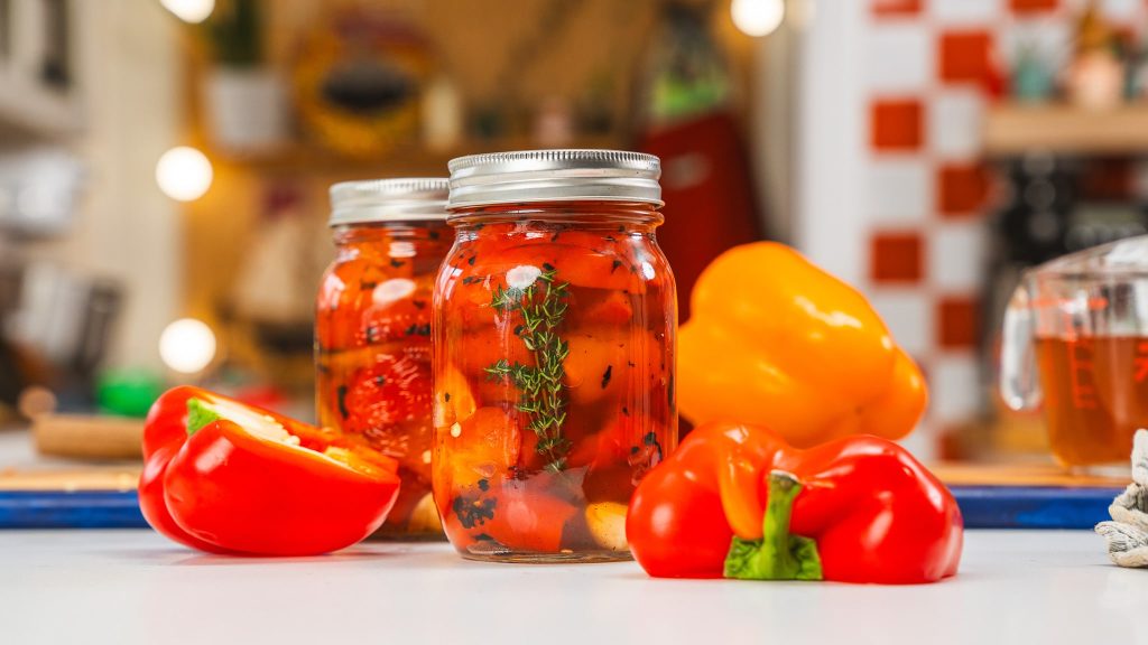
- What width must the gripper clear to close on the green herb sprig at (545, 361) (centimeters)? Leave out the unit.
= 2.7
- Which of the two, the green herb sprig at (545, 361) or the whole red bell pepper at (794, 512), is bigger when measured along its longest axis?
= whole red bell pepper
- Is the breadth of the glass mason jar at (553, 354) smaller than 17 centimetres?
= Yep
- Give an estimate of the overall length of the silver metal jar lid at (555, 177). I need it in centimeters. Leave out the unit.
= 6.8
